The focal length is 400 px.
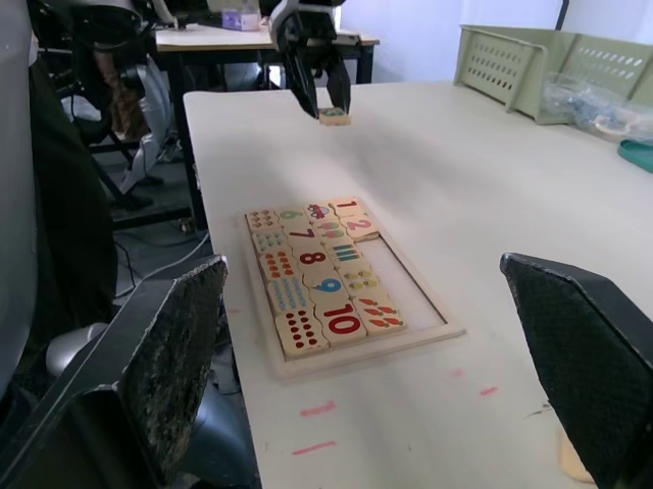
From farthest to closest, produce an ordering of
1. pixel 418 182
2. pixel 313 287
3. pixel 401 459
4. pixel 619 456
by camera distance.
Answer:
pixel 418 182 → pixel 313 287 → pixel 401 459 → pixel 619 456

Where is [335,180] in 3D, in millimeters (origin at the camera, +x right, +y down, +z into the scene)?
(11, -68, 454)

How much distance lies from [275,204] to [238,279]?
0.122 m

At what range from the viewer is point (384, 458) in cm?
19.6

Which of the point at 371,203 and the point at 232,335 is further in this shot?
the point at 371,203

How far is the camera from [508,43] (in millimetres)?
672

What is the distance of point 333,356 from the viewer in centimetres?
24.7

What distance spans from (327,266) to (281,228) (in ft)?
0.227

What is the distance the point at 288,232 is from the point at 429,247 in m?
0.127

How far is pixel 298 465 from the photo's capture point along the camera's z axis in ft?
0.634

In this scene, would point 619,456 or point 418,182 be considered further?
point 418,182

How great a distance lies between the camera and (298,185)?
444mm

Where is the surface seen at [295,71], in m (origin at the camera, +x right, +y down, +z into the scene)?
(-0.030, -0.169, 0.394)

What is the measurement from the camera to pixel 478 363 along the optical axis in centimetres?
24.6

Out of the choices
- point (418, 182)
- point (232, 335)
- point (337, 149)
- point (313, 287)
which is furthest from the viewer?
point (337, 149)

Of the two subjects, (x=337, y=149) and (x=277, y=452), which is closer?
(x=277, y=452)

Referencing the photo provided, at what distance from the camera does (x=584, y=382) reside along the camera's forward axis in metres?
0.069

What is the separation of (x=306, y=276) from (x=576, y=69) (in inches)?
32.26

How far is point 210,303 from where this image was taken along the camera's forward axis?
91mm

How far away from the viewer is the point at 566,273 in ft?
0.249

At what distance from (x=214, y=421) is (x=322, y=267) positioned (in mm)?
276

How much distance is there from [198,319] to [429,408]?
7.07 inches

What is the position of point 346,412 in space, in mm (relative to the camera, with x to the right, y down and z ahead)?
(12, 96, 218)
